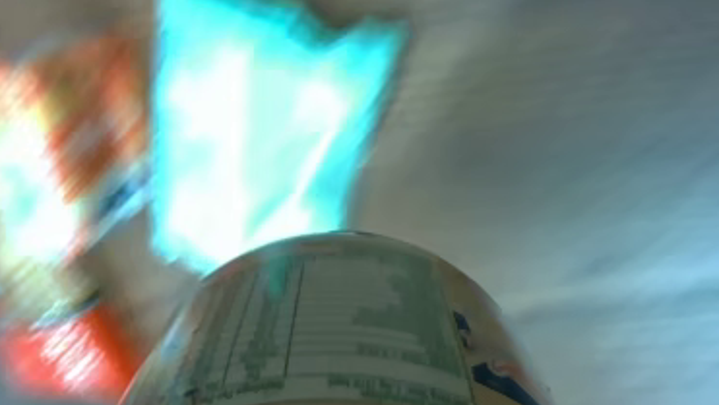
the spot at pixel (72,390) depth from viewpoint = 33.3 centimetres.
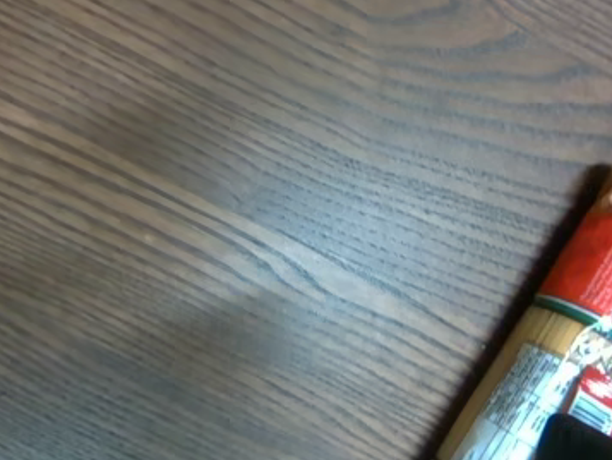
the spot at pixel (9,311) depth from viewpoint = 20.3 centimetres.
